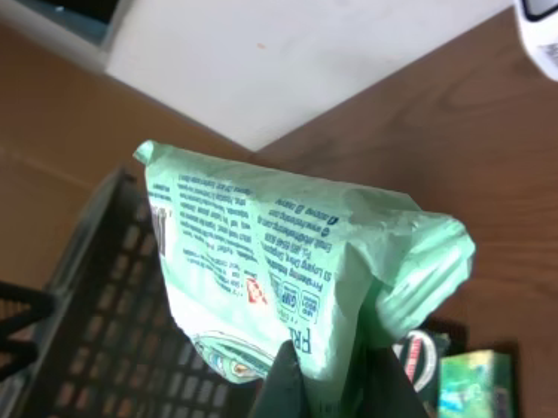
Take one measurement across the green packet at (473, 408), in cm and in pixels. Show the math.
True size ≈ 5.4 cm
Endpoints: (437, 410), (511, 406)
Apparent size = √((511 − 437)² + (410 − 406)²) = 74 px
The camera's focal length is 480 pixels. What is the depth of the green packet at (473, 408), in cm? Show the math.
Depth = focal length × true size / apparent size = 480 × 5.4 / 74 = 35.0 cm
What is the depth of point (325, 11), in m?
0.659
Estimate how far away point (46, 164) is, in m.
0.872
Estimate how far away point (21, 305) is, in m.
0.333
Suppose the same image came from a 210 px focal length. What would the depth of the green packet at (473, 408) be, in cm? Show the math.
Depth = focal length × true size / apparent size = 210 × 5.4 / 74 = 15.3 cm
